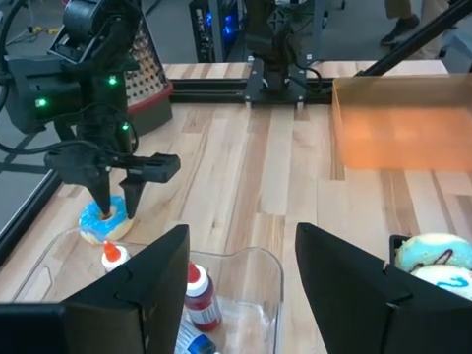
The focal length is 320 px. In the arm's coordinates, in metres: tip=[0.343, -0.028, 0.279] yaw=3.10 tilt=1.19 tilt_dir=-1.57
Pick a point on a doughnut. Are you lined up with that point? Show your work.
Doughnut: pixel (109, 229)
Going straight down, the gripper lands: below the image
Gap right in the image ≈ -0.200 m
Gap up in the image ≈ 0.230 m
Image right, in the arm's axes = (cos(yaw), sin(yaw)) = (cos(3.10), sin(3.10)) = (-0.999, 0.042)
Image up, in the arm's axes = (-sin(yaw), cos(yaw)) = (-0.042, -0.999)
Move = gap right × image right + gap up × image up = -0.200 × (-0.999, 0.042) + 0.230 × (-0.042, -0.999) = (0.190, -0.238) m
Goal = tip + move = (0.343, -0.028) + (0.190, -0.238) = (0.533, -0.266) m
Distance to move = √(0.190² + (-0.238)²) = 0.305 m
Lined up (within 0.02 m)? 0.305 ≥ 0.02, so no
